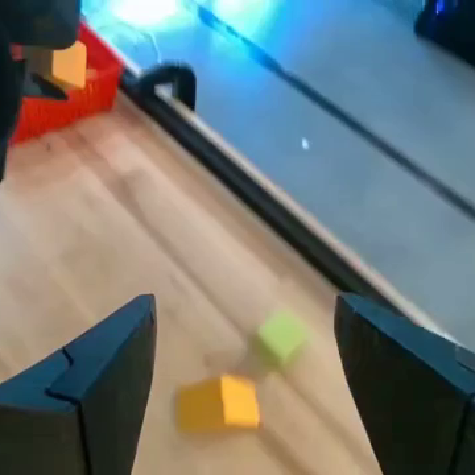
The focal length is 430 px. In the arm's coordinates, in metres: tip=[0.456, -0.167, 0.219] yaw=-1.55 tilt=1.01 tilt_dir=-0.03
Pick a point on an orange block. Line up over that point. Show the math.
Orange block: at (215, 403)
Where the gripper would land: (196, 467)
Error right in the image: about 0.011 m
Error up in the image: about 0.036 m
Image right, in the arm's axes = (cos(yaw), sin(yaw)) = (cos(-1.55), sin(-1.55)) = (0.021, -1.000)
Image up, in the arm's axes = (-sin(yaw), cos(yaw)) = (1.000, 0.021)
Move = error right * image right + error up * image up = 0.011 * (0.021, -1.000) + 0.036 * (1.000, 0.021) = (0.036, -0.010) m
New position = tip + move = (0.456, -0.167) + (0.036, -0.010) = (0.492, -0.177) m
Distance to move = sqrt(0.036^2 + (-0.010)^2) = 0.037 m
Lined up before moving (within 0.02 m)? 0.037 >= 0.02, so no
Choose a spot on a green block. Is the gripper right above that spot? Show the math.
Green block: at (283, 337)
Where the gripper would land: (196, 467)
Error right in the image: about 0.061 m
Error up in the image: about 0.084 m
Image right, in the arm's axes = (cos(yaw), sin(yaw)) = (cos(-1.55), sin(-1.55)) = (0.021, -1.000)
Image up, in the arm's axes = (-sin(yaw), cos(yaw)) = (1.000, 0.021)
Move = error right * image right + error up * image up = 0.061 * (0.021, -1.000) + 0.084 * (1.000, 0.021) = (0.085, -0.059) m
New position = tip + move = (0.456, -0.167) + (0.085, -0.059) = (0.541, -0.226) m
Distance to move = sqrt(0.085^2 + (-0.059)^2) = 0.103 m
Lined up (within 0.02 m)? 0.103 >= 0.02, so no
